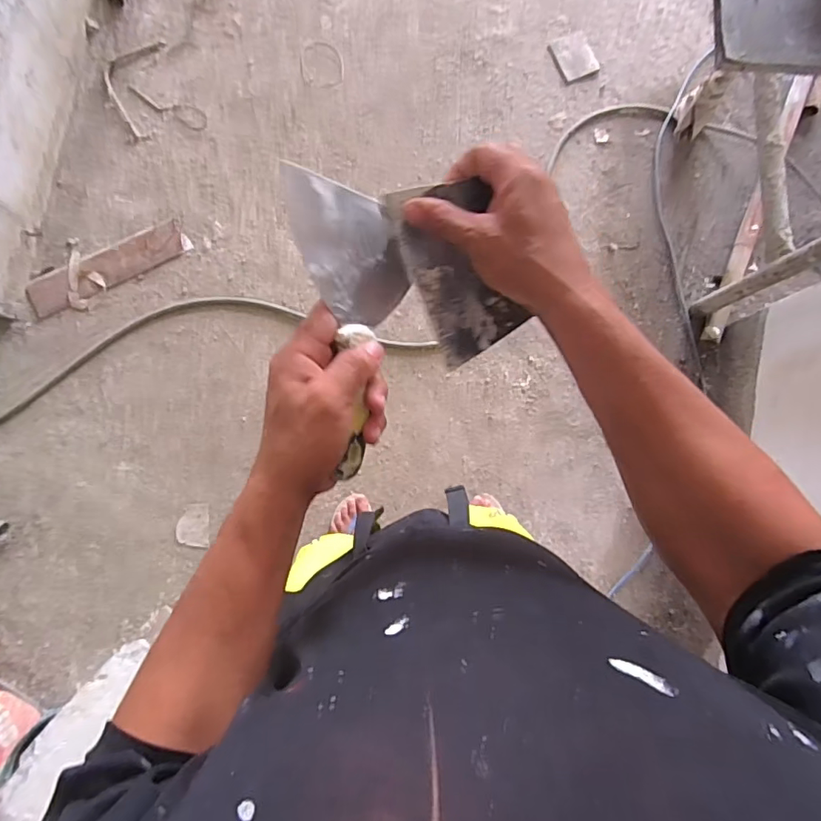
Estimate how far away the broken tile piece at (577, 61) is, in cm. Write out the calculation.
Edge pixels: (564, 35), (584, 79)
Physical size ≈ 14.3 cm
Size in pixels = √((584 − 564)² + (79 − 35)²) = 48 px
Focal length ≈ 510 px
Distance from the camera = focal length × physical size ÷ size in pixels = 510 × 14.3 ÷ 48 = 151.9 cm
